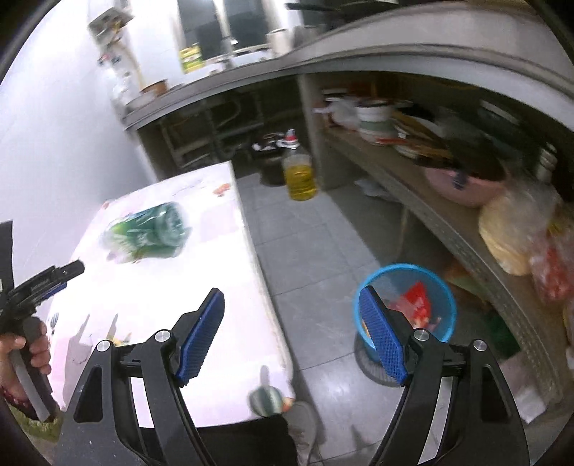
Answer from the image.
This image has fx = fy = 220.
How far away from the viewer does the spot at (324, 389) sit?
~0.513 m
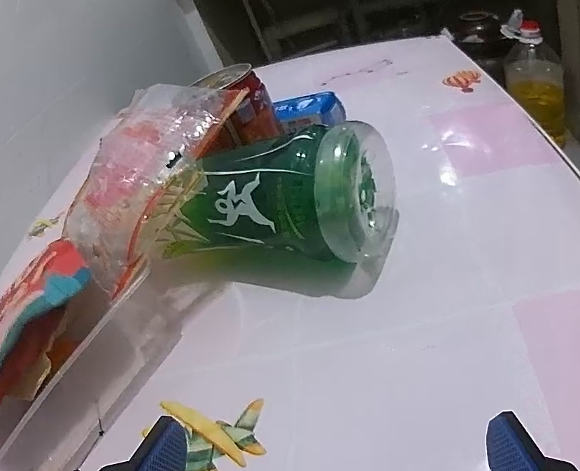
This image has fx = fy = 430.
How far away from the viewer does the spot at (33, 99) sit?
~0.600 m
